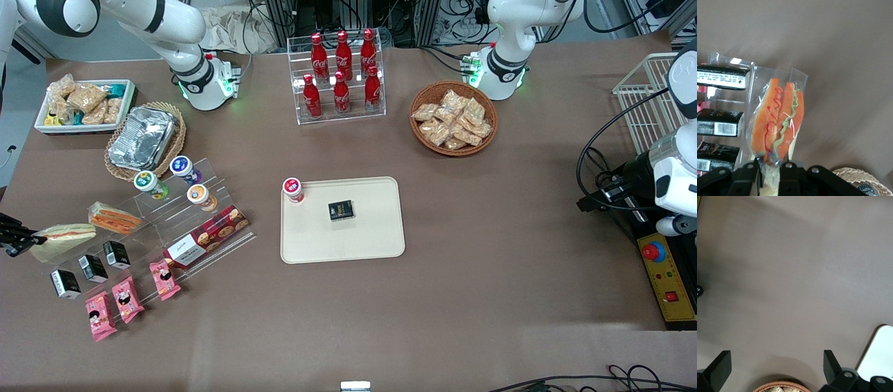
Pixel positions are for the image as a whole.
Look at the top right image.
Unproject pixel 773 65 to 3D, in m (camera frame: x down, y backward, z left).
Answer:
(-0.074, -0.355, 0.048)

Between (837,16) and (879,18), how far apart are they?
95 millimetres

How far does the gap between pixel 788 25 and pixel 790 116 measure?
0.836ft

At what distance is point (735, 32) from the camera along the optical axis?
1.076 feet

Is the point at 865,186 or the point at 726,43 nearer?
the point at 726,43

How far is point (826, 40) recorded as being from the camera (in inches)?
13.99

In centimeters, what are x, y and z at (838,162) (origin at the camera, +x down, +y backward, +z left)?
(17.8, -44.3, -12.1)

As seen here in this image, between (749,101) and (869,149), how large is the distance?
349 millimetres

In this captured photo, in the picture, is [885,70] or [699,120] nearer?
[699,120]

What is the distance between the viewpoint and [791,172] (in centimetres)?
10.0

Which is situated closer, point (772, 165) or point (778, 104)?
point (772, 165)

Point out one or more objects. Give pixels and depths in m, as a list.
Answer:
- sandwich [777, 122]: 0.144 m

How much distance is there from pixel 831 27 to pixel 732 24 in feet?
0.703

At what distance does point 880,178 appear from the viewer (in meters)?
0.476

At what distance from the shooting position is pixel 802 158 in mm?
427

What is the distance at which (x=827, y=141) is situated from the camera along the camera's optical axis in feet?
1.384

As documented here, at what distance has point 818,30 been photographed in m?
0.348

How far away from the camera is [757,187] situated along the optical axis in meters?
0.107
